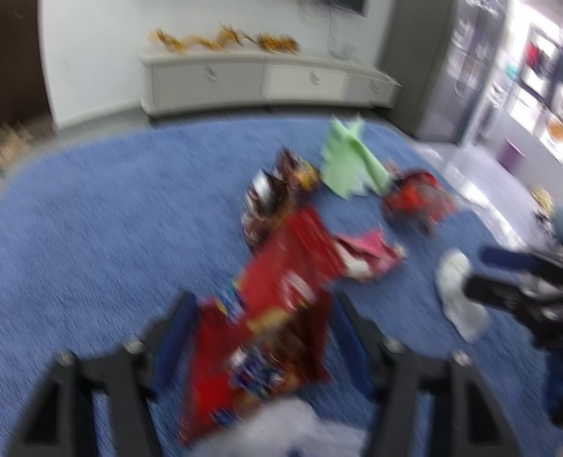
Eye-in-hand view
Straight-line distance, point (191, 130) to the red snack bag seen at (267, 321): 258 mm.
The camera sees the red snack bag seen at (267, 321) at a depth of 81 mm.
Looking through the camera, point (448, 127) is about 1876 mm away.
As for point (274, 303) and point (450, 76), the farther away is point (450, 76).
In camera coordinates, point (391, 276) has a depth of 184 mm.
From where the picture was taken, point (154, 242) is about 164 mm away.
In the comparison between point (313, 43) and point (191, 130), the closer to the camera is point (191, 130).
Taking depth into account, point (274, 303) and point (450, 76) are 2222 mm apart.
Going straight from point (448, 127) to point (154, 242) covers 2606 mm.
